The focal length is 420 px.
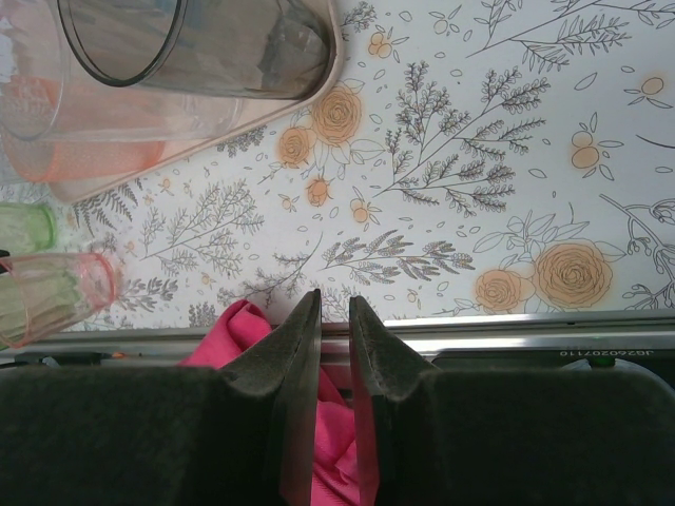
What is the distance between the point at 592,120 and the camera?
0.218 meters

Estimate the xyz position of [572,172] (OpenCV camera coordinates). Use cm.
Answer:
(12.8, -4.3, 22.6)

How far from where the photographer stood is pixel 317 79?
27.5cm

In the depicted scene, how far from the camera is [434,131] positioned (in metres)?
0.258

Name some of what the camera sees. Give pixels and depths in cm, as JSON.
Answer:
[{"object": "pink cloth", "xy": [237, 327], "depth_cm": 31.2}]

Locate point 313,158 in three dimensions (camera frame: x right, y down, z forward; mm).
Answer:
(-19, -68, 303)

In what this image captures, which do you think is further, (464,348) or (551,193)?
(464,348)

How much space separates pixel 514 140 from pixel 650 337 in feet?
0.425

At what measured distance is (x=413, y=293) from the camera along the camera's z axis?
0.283 meters

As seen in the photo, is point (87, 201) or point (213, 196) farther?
point (87, 201)

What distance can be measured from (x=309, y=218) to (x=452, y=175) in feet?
0.364

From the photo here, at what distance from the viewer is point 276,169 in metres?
0.320

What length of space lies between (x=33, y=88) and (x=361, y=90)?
0.187 meters

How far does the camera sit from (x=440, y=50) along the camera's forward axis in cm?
24.8

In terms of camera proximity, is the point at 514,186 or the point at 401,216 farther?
the point at 401,216

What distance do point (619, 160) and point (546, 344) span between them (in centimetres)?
11.0

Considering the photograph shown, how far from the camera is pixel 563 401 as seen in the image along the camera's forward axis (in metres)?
0.034

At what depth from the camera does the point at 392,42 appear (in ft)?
0.857
